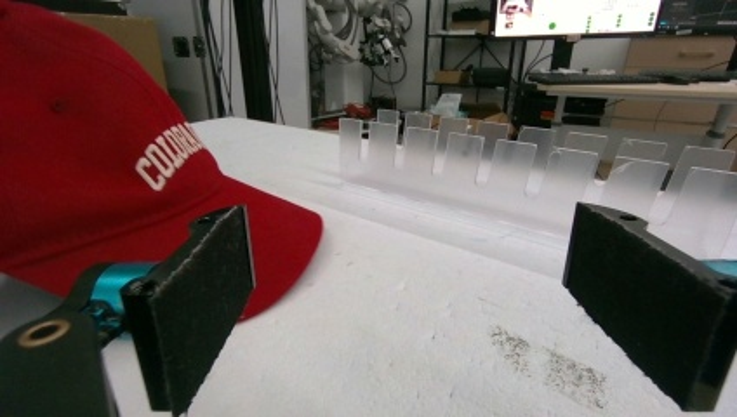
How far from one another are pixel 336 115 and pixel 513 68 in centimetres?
142.9

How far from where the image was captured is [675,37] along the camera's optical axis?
1.881 m

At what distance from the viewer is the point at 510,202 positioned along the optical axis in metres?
0.289

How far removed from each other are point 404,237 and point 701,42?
2375mm

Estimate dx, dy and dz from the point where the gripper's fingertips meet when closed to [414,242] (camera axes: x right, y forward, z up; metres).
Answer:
(0.025, 0.162, -0.018)

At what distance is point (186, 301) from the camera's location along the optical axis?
6.8 cm

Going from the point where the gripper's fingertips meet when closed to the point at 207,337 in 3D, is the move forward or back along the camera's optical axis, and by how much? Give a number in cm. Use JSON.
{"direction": "back", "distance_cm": 3.7}

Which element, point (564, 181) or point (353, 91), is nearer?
point (564, 181)

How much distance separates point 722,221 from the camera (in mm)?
217

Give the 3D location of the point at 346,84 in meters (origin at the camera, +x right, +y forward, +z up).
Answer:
(-0.181, 3.168, 1.037)

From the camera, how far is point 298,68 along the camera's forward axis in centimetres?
232.1

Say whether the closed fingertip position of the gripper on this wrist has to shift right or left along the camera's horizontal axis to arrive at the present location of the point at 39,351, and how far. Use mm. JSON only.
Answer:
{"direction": "left", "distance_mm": 54}

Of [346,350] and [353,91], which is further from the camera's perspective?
[353,91]

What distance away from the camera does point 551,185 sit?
267 millimetres

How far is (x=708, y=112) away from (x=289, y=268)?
2419 mm

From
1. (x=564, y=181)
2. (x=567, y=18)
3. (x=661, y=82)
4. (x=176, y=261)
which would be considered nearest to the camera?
(x=176, y=261)

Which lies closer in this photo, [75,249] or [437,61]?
[75,249]

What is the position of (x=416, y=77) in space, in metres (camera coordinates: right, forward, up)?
(0.428, 3.378, 1.169)

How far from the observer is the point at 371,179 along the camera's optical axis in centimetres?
37.0

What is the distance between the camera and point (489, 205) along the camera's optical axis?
0.991 ft

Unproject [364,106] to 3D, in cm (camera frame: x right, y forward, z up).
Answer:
(-3.6, 322.5, 86.2)

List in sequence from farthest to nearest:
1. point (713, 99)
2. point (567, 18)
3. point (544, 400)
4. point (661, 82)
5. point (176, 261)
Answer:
point (567, 18), point (661, 82), point (713, 99), point (544, 400), point (176, 261)

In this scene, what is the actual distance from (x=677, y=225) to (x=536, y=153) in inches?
3.68

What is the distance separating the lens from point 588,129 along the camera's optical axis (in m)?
1.653

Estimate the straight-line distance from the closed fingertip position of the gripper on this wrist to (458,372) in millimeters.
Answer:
91

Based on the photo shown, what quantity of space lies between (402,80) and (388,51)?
473 millimetres

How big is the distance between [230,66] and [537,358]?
1.476 metres
